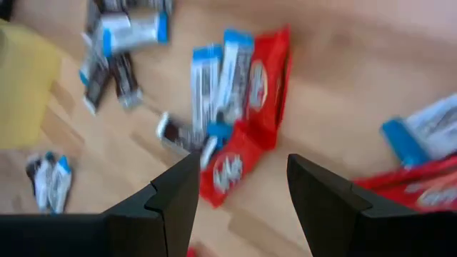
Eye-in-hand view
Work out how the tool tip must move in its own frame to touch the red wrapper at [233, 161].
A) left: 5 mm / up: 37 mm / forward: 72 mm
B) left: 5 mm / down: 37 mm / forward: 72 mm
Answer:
B
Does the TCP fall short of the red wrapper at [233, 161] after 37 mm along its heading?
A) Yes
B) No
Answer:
A
